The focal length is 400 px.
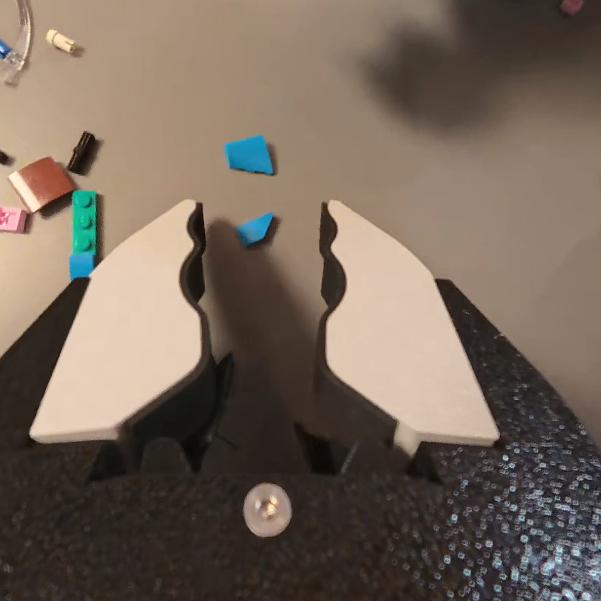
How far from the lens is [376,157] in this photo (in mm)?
166

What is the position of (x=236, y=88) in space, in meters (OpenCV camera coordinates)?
(-0.028, -0.091, 0.152)

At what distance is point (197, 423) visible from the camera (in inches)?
3.13

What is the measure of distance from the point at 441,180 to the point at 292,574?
6.29 inches

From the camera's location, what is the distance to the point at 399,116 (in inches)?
6.66

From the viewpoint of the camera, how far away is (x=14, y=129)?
0.131 meters

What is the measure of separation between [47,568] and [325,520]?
0.032 meters

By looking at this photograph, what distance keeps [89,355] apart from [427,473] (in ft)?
0.198

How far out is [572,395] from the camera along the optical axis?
0.589ft

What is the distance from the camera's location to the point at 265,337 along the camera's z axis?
5.95 inches

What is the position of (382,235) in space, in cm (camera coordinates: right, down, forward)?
(2.1, -1.9, 10.9)

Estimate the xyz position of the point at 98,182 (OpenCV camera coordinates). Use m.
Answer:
(-0.077, -0.046, 0.138)

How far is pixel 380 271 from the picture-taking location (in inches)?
3.86

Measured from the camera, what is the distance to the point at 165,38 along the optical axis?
0.478 ft

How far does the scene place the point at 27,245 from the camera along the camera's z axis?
131mm
